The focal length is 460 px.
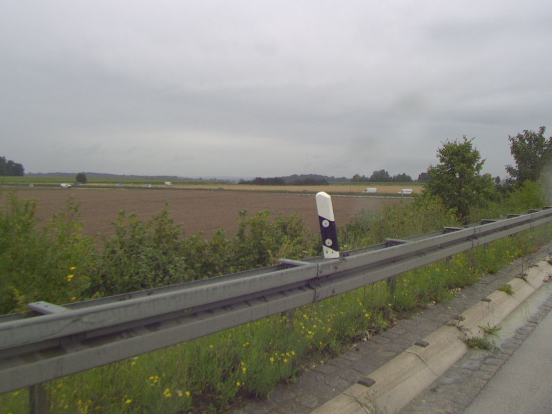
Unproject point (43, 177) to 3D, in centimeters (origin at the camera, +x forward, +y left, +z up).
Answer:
(573, 293, 36)

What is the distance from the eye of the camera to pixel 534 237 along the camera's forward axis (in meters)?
10.6

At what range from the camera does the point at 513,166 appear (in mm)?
33286

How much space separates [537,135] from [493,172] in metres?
14.7

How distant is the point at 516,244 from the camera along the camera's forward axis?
942cm

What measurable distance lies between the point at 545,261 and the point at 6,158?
340 inches

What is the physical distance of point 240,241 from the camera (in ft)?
35.1

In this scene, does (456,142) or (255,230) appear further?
(456,142)

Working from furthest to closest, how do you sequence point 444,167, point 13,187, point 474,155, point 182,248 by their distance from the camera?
1. point 444,167
2. point 474,155
3. point 182,248
4. point 13,187

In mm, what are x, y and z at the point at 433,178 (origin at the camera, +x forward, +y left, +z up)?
(23169, -8044, 1427)

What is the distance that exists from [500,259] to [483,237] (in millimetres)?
1123

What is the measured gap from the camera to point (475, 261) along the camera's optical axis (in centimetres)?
789

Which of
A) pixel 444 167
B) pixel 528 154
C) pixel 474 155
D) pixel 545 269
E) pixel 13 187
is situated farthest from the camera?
pixel 528 154

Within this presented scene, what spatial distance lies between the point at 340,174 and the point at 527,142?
34.0 meters

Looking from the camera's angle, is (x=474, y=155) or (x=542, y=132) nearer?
(x=474, y=155)

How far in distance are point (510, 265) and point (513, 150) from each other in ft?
100

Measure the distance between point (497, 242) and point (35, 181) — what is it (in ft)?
23.3

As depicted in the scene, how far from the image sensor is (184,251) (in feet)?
30.6

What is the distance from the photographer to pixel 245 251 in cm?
1072

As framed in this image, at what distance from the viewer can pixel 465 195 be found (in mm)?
23763

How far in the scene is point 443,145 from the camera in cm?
2301

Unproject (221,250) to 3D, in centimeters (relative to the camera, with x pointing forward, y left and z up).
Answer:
(1073, 127, -97)

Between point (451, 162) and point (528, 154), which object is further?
point (528, 154)
